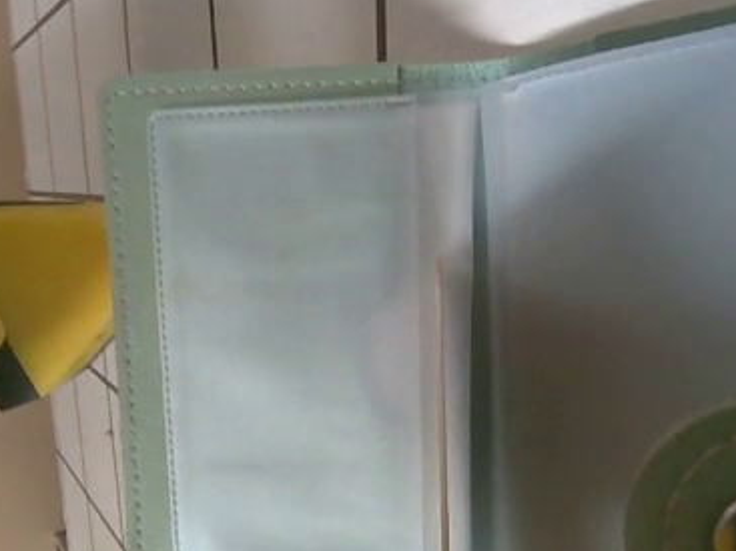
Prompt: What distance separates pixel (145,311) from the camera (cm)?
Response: 15.4 centimetres

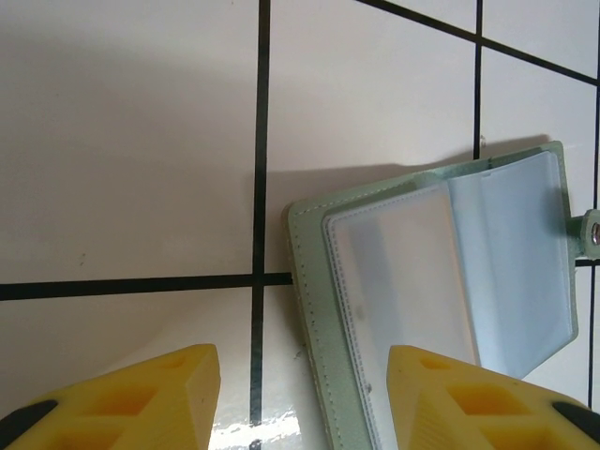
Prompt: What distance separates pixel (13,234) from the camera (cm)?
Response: 8.8 centimetres

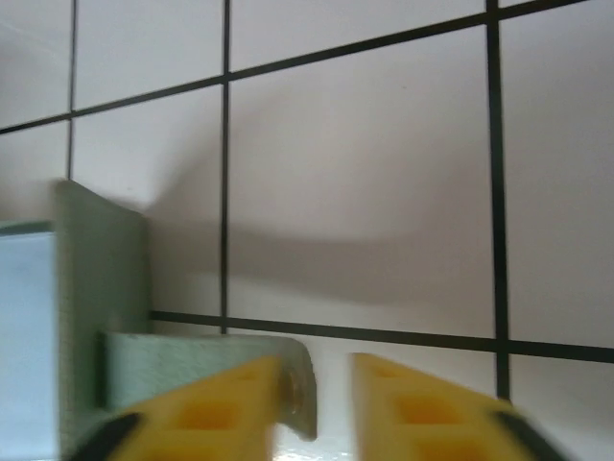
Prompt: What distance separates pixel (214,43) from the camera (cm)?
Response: 16.0 centimetres

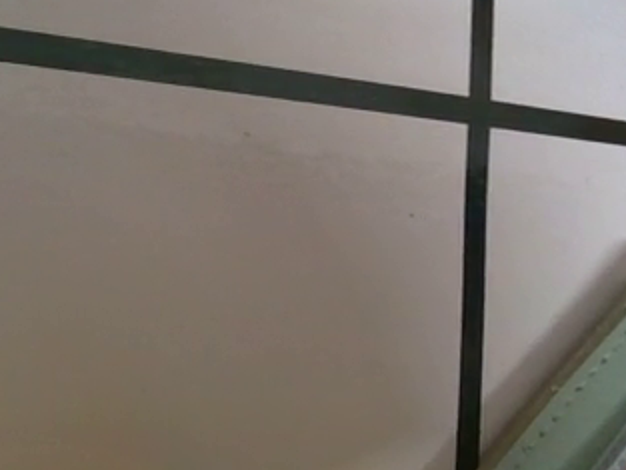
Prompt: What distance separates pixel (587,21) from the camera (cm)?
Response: 12.2 centimetres

